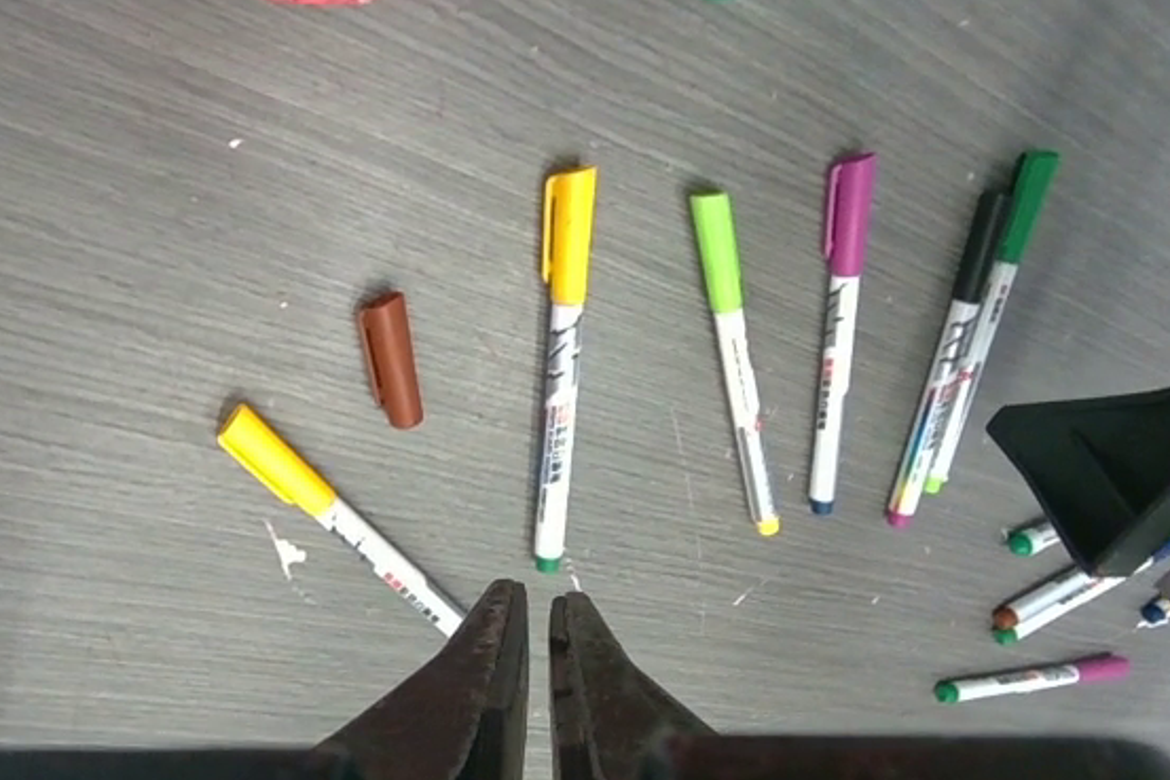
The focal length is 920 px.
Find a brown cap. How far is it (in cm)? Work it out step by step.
Pixel: (384, 332)
Opposite edges: (379, 299), (402, 428)
Size in pixels = sqrt((402 - 379)**2 + (428 - 299)**2) = 131 px
Real size ~ 4.1 cm
Distance from the camera = focal length * real size / size in pixels = 920 * 4.1 / 131 = 28.8 cm
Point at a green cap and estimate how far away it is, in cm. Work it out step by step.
Pixel: (716, 233)
Opposite edges: (708, 195), (729, 311)
Size in pixels = sqrt((729 - 708)**2 + (311 - 195)**2) = 118 px
Real size ~ 4.0 cm
Distance from the camera = focal length * real size / size in pixels = 920 * 4.0 / 118 = 31.2 cm
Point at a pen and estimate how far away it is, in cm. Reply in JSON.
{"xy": [851, 174], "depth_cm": 30.9}
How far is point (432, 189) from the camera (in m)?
0.268
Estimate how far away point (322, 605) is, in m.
0.315
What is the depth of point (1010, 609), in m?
0.461
